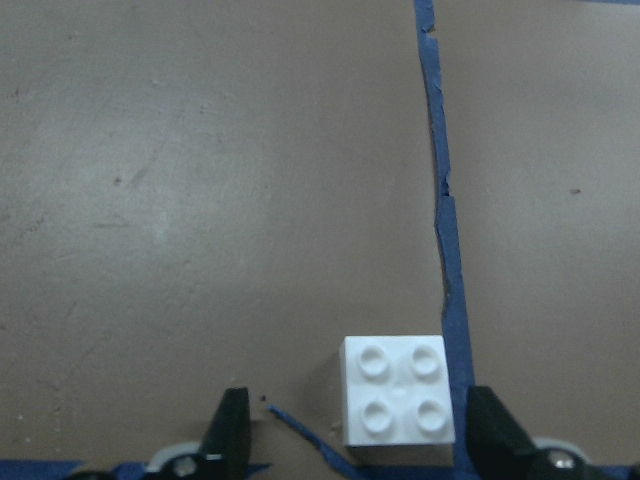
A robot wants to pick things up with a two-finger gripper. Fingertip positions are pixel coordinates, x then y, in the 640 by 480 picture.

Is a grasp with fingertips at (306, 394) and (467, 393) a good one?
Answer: Yes

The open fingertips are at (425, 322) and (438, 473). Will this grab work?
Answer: Yes

